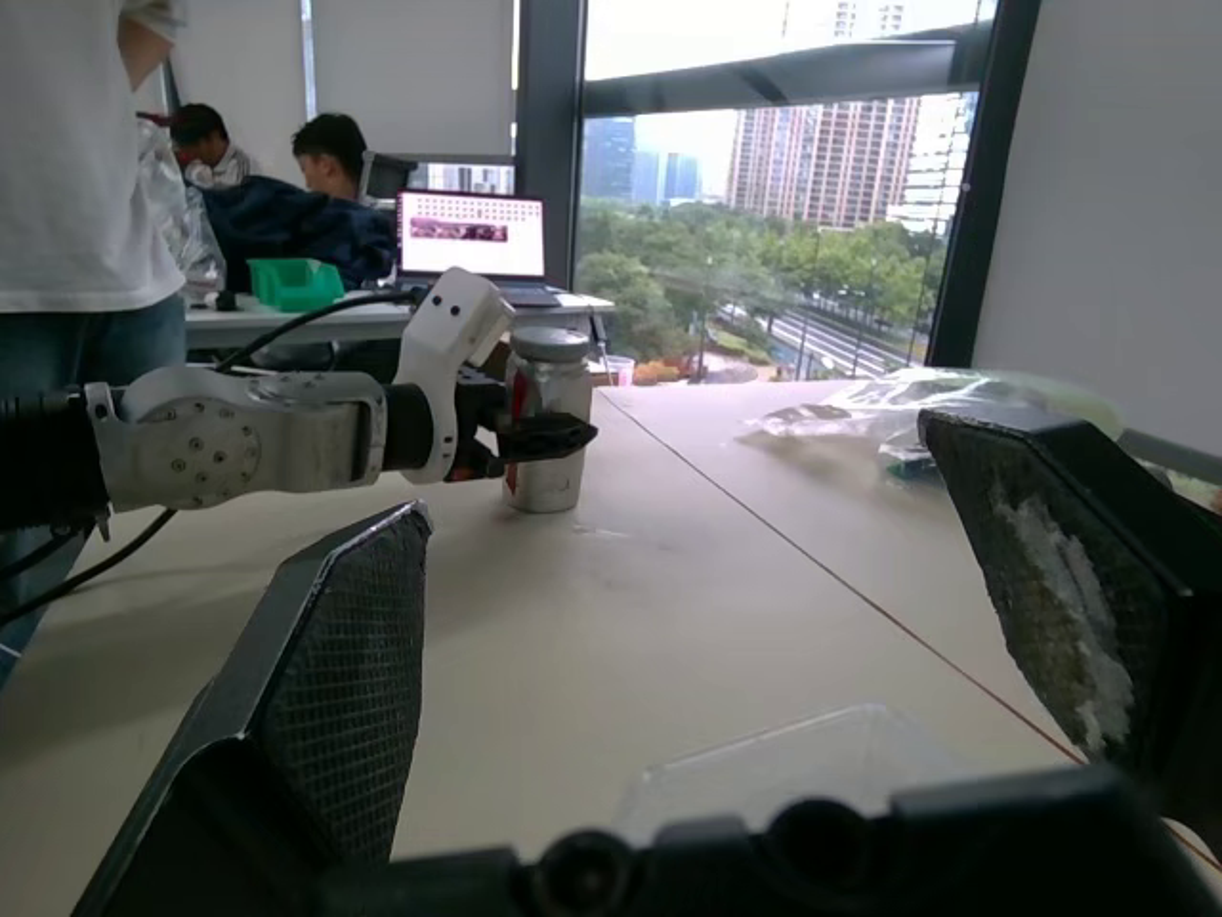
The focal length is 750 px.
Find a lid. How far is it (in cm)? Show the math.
Location: (554, 344)
Opposite edges: (512, 344), (589, 344)
Size in the image = 589 − 512 = 77 px
Real size ≈ 4.7 cm
Distance from the camera = focal length × real size ÷ size in the image = 750 × 4.7 ÷ 77 = 45.8 cm
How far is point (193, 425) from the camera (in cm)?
31.4
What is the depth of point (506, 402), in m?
0.442
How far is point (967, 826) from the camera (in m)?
0.045
